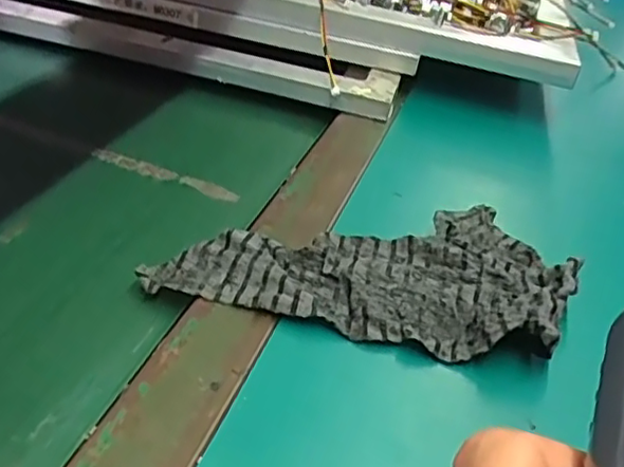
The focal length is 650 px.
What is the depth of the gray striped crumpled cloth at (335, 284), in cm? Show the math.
Opposite edges: (143, 290), (581, 264)
Actual size: about 27.7 cm
Size in the image = sqrt((581 - 143)^2 + (290 - 264)^2) = 439 px
Depth = focal length * actual size / size in the image = 650 * 27.7 / 439 = 41.0 cm
